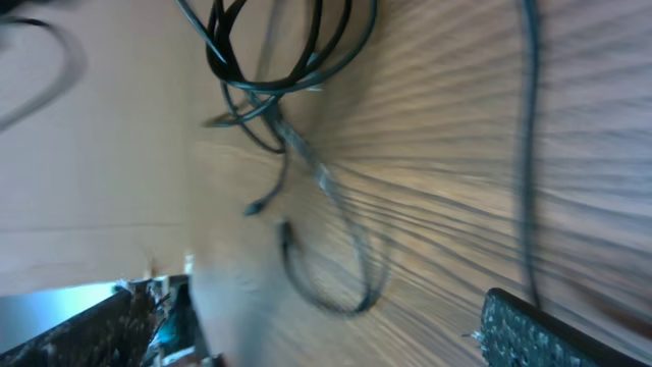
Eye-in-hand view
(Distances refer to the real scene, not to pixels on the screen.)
How far apart, point to point, are the spot at (x=150, y=29) and the spot at (x=390, y=270)? Tell me briefly. -> Around 900 millimeters, point to point.
In this picture, how far from the camera is the spot at (x=199, y=194)? Tell me briefly. -> Approximately 791 millimeters.
I need the actual distance from the spot at (x=131, y=323) to the spot at (x=633, y=317), not the on-screen one. Tell me briefly. -> About 135 millimeters, straight-line.
I'd like the distance from the camera to the spot at (x=124, y=239). Tell me briefly. -> Looks like 849 millimeters.
farther from camera: the spot at (x=390, y=270) than the spot at (x=131, y=323)? -> Yes.
So how far away from us is the spot at (x=425, y=184) in this picture? Tell me briefly. -> Estimated at 159 millimeters.
Need the closer of the spot at (x=633, y=317) and the spot at (x=150, y=29) to the camera. Answer in a sentence. -> The closer one is the spot at (x=633, y=317).
Roughly how far is the spot at (x=425, y=184) from the spot at (x=199, y=194) in the actual scene? Tell me briefly. -> ~721 millimeters
